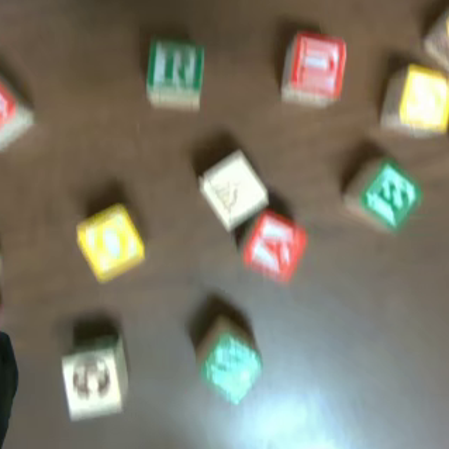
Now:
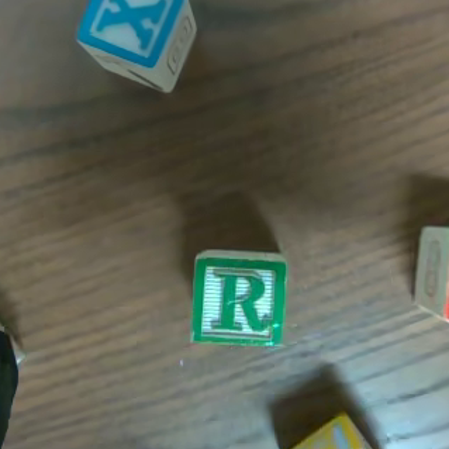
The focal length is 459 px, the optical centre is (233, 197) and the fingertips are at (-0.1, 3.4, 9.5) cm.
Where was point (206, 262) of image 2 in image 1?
[157, 42]
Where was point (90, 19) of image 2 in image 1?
out of view
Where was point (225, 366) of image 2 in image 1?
[165, 129]
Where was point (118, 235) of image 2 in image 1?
[101, 50]
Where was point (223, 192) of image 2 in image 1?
[168, 22]
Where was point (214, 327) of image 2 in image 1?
[160, 82]
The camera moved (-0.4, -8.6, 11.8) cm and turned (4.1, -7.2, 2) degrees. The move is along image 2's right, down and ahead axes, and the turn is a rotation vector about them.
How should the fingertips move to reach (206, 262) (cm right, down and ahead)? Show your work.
Match in image 1: (157, 42)
Lens distortion: small
With the camera's turn undone = (157, 42) rotated by (-4.1, 7.2, -2) degrees = (212, 81)
Parallax in y = 81 - 262 = -181 px
Pixels from centre = 81 - 197 = -116 px
Depth = (focal length * move down - pixels from centre * move ahead) / parallax = (459 * (-8.6) - (-116) * 11.8) / (-181) = (-3947.4 - (-1368.8)) / (-181) = -2578.6 / (-181) = 14.2 cm
Right of the camera = (x - centre x) * depth / focal length = (206 - 233) * 14.2 / 459 = -0.8 cm
Down from the camera = (y - centre y) * depth / focal length = (262 - 197) * 14.2 / 459 = 2.0 cm
Offset = (right, down, depth) - fingertips = (-0.8, 2.0, 14.2) - (-0.1, 3.4, 9.5) = (-0.7, -1.4, 4.7) cm
Between the fingers? no
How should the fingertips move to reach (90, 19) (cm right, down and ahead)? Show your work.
Match in image 1: out of view, so can't triangulate
Depth: about 15.3 cm
Right of the camera = (x - centre x) * depth / focal length = (90 - 233) * 15.3 / 459 = -4.8 cm
Down from the camera = (y - centre y) * depth / focal length = (19 - 197) * 15.3 / 459 = -5.9 cm
Offset = (right, down, depth) - fingertips = (-4.8, -5.9, 15.3) - (-0.1, 3.4, 9.5) = (-4.7, -9.3, 5.8) cm
Between the fingers? no
